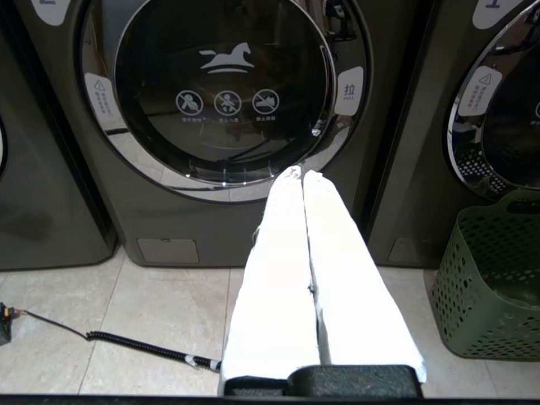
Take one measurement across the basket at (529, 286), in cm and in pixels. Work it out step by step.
Real size ≈ 41.2 cm
Endpoints: (529, 190), (529, 360)
Size in the image = 360 - 190 = 170 px
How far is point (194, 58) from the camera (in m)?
0.653
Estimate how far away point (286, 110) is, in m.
0.735
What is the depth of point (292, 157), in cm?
81.2
